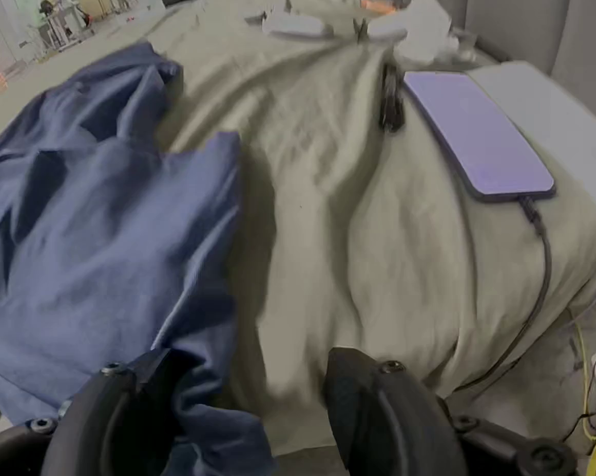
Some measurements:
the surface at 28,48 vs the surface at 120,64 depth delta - 301.7 cm
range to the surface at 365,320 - 12.2 cm
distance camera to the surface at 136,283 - 11.3 cm
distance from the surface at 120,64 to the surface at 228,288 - 34.8 cm
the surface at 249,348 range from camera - 11.7 cm
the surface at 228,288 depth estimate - 12.9 cm
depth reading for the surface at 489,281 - 12.9 cm
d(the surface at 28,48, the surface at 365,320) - 745.9 cm
